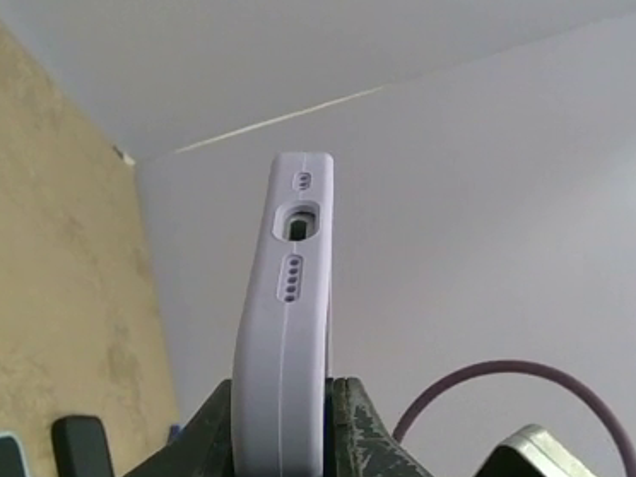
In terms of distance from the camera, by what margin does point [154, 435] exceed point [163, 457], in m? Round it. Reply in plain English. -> From the camera, point [154, 435] is more distant than point [163, 457] by 0.66 m.
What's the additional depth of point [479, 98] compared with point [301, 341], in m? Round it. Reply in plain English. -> Point [479, 98] sits deeper in the scene than point [301, 341], by 0.87 m.
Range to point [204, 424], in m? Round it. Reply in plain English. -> The range from the camera to point [204, 424] is 0.11 m.
